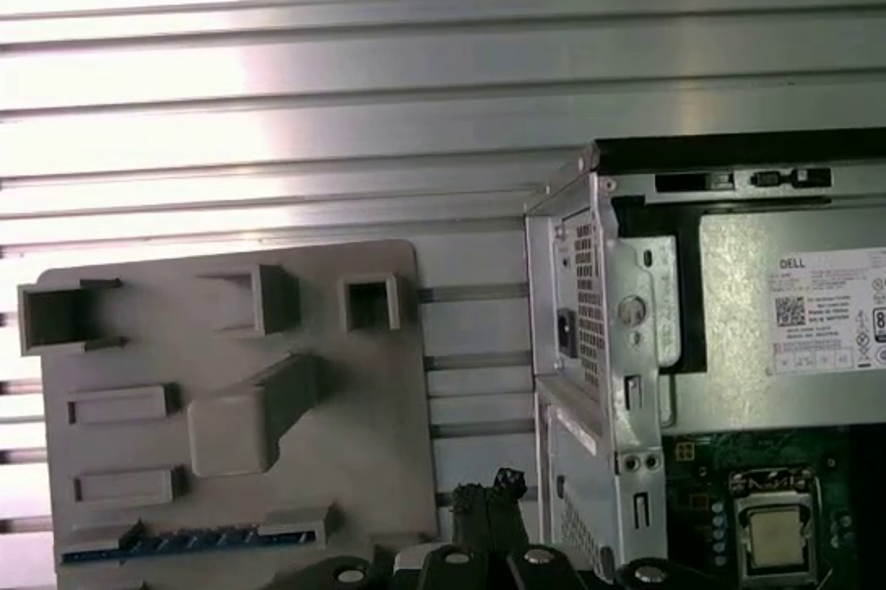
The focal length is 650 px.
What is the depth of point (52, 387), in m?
0.365
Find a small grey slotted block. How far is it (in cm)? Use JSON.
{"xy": [239, 423], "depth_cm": 23.0}
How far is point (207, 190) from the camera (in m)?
0.377
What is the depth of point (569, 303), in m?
0.330
